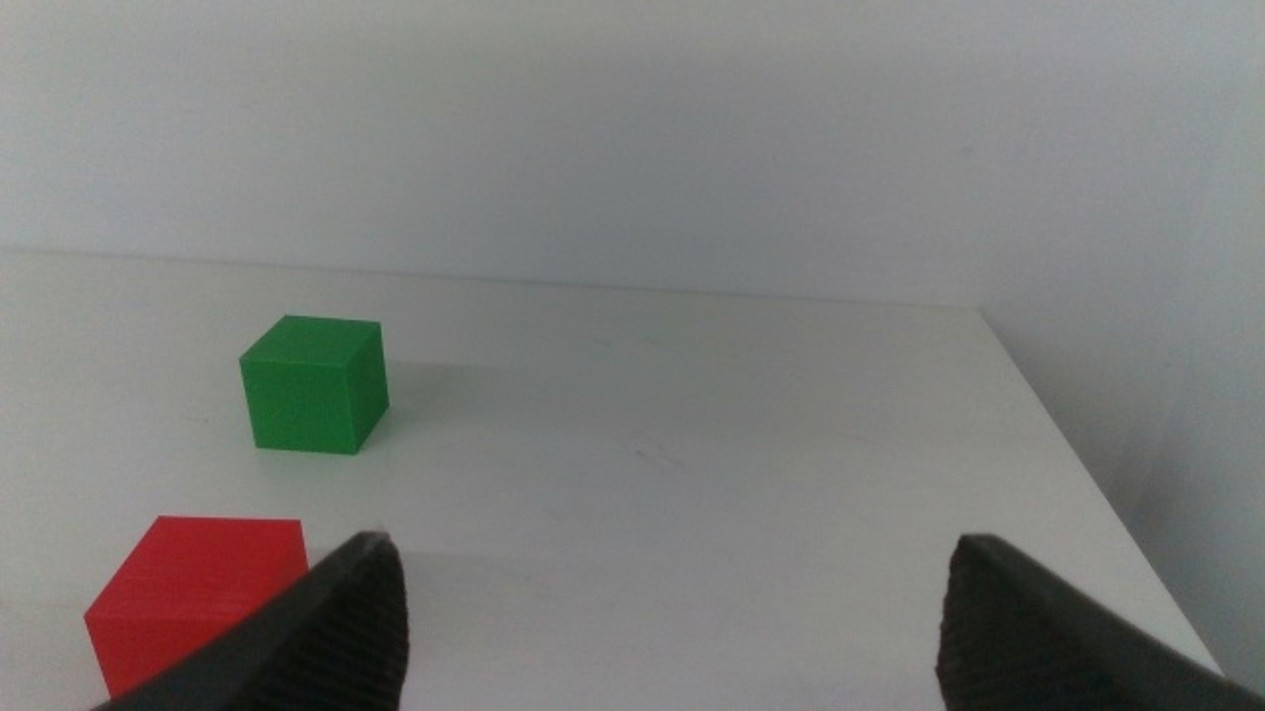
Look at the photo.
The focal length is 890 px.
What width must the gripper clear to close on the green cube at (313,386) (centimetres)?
7.0cm wide.
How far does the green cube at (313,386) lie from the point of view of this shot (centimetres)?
Maybe 42.5cm.
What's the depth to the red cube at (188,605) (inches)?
About 10.6in.
